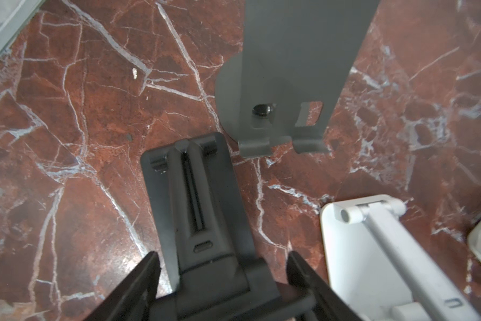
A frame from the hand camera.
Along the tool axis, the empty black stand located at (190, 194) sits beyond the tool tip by 23mm.
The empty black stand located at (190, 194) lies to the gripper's left.
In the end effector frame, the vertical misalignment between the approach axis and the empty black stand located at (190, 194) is 25mm up.
